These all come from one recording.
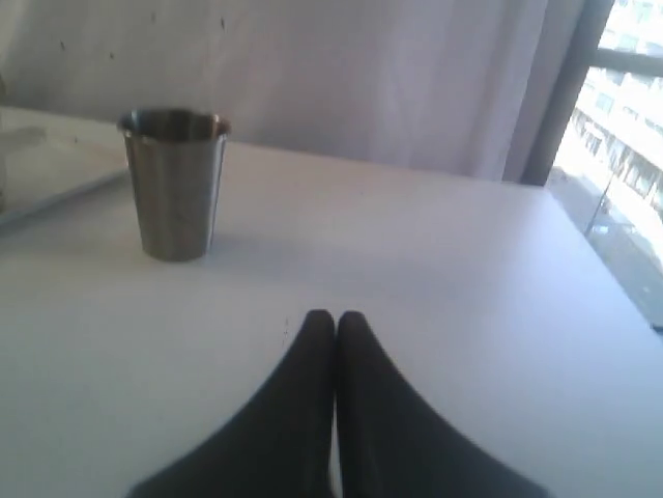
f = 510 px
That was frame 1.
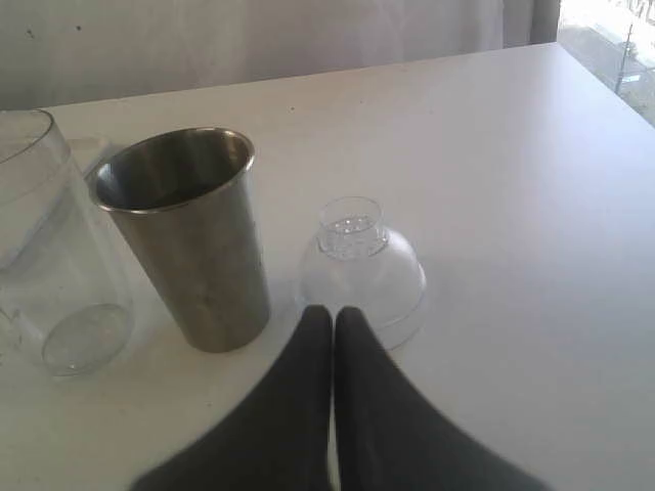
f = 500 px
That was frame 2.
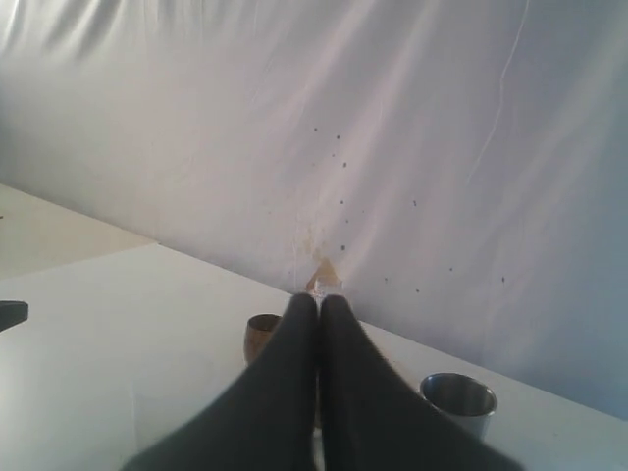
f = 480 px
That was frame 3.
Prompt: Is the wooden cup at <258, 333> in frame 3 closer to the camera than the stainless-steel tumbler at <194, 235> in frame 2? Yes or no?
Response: no

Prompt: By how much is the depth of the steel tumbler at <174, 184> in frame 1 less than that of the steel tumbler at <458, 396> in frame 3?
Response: 20.2 cm

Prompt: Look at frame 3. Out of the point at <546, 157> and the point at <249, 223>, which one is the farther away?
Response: the point at <249, 223>

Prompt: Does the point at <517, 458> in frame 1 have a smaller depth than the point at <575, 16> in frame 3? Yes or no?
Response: yes

